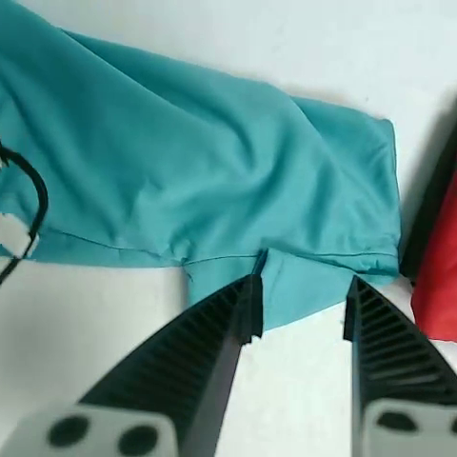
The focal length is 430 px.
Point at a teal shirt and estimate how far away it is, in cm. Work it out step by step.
Position in the image: (173, 162)
Endpoints: (143, 266), (206, 68)
Size in pixels = √((206 - 143)² + (266 - 68)²) = 208 px
Physical size ≈ 12.5 cm
Distance from the camera = focal length × physical size / size in pixels = 430 × 12.5 / 208 = 25.8 cm
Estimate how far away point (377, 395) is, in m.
0.084
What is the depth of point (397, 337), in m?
0.104
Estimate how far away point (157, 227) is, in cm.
25.7
